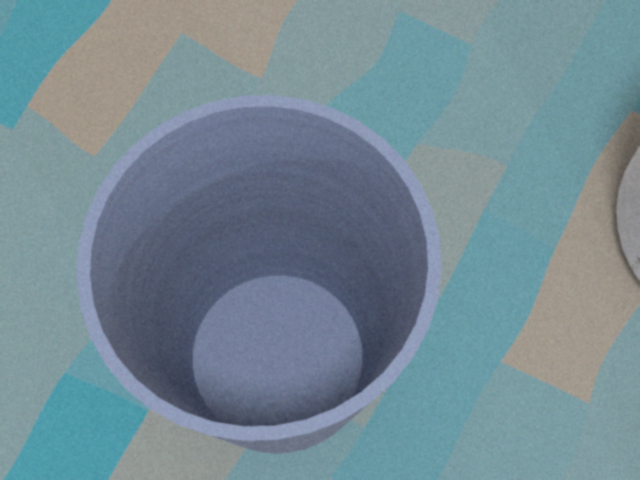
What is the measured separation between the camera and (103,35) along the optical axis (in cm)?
37.9

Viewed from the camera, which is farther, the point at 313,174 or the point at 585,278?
the point at 585,278

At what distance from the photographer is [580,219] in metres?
0.354

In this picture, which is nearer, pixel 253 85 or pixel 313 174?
pixel 313 174

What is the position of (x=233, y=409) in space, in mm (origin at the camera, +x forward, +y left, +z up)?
(330, 26, -51)

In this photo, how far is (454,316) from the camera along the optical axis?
343mm

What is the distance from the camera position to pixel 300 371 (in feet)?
1.095

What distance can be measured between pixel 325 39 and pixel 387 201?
124 millimetres

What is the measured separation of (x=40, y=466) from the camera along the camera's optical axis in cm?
32.9

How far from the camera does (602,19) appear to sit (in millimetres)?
379

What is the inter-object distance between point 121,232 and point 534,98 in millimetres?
164

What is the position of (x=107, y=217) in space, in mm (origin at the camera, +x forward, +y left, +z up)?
(257, 50, 5)

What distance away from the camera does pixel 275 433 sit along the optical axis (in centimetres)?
23.5

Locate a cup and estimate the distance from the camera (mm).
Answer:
(259, 270), 340 mm

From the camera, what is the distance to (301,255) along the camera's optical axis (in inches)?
12.97

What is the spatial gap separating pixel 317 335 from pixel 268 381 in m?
0.021

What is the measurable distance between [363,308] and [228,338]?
0.145 ft

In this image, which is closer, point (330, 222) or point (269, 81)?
point (330, 222)
